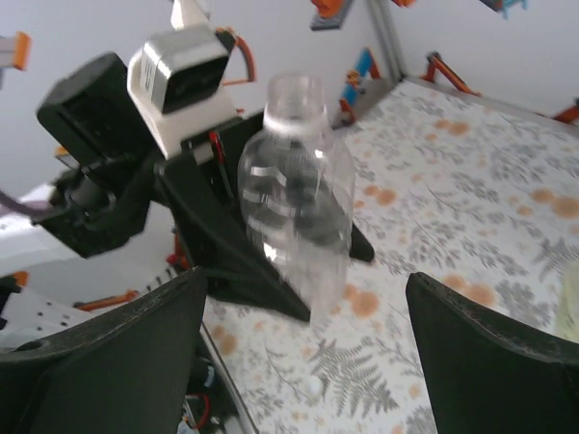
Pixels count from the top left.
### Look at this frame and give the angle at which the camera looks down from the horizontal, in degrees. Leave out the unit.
42

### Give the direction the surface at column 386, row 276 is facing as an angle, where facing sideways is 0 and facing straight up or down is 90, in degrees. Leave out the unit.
90

